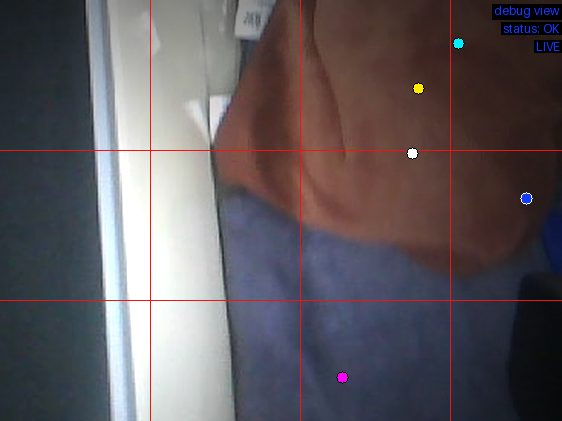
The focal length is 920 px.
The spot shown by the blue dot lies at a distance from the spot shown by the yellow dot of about 6.0 cm.
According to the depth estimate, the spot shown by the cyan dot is 37.8 cm from the camera.
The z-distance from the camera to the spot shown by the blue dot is 34.6 cm.
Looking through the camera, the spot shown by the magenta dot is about 39.0 cm away.
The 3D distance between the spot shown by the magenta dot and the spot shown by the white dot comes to 9.9 cm.
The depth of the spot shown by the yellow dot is 36.8 cm.
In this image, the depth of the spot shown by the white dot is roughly 35.8 cm.
